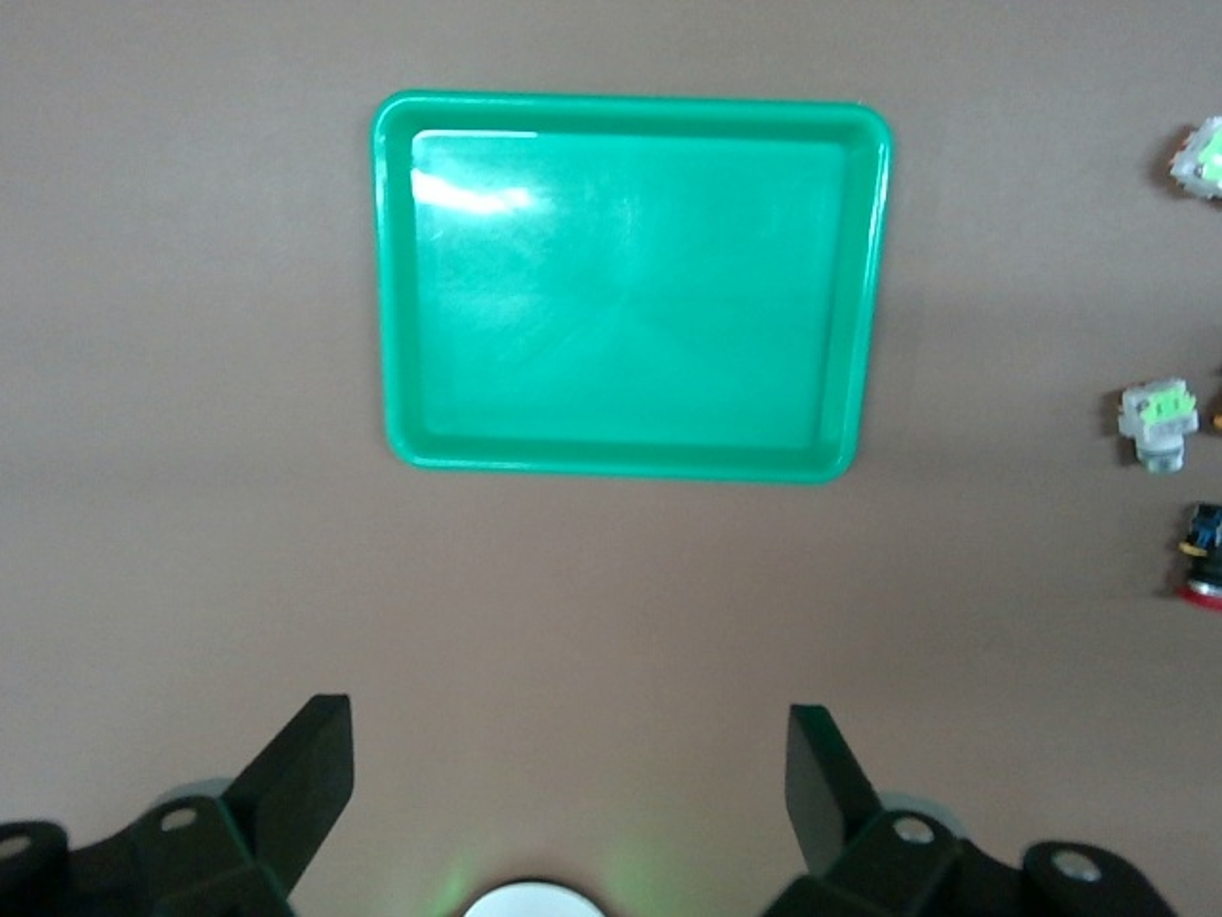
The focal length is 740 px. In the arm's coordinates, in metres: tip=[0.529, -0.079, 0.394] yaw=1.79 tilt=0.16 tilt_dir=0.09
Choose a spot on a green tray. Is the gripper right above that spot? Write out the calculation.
Green tray: at (625, 281)
Going straight down, the gripper lands at: (613, 420)
Gap right in the picture ≈ 0.011 m
Gap up in the picture ≈ 0.100 m
Picture right, in the arm's axes = (cos(yaw), sin(yaw)) = (cos(1.79), sin(1.79)) = (-0.217, 0.976)
Picture up, in the arm's axes = (-sin(yaw), cos(yaw)) = (-0.976, -0.217)
Move = gap right × picture right + gap up × picture up = 0.011 × (-0.217, 0.976) + 0.100 × (-0.976, -0.217) = (-0.100, -0.011) m
Target = tip + move = (0.529, -0.079) + (-0.100, -0.011) = (0.429, -0.090) m
Distance to move = √((-0.100)² + (-0.011)²) = 0.101 m
Lined up (within 0.02 m)? 0.101 ≥ 0.02, so no
